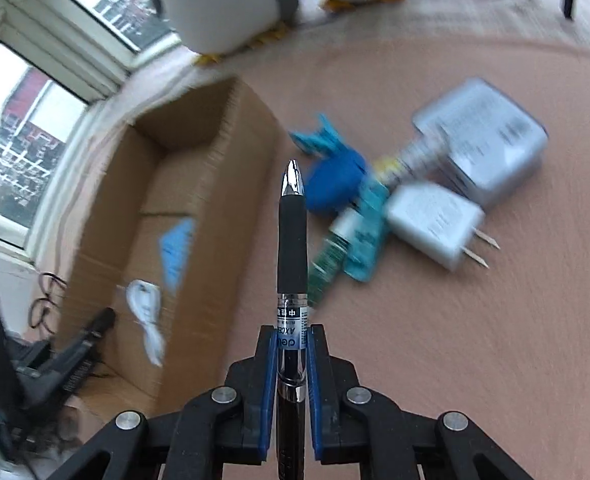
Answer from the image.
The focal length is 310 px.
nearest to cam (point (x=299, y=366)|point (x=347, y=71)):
point (x=299, y=366)
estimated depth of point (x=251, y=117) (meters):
0.21
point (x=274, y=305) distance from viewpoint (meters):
0.20
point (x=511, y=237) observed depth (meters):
0.15
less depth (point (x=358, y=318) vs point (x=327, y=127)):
point (x=358, y=318)
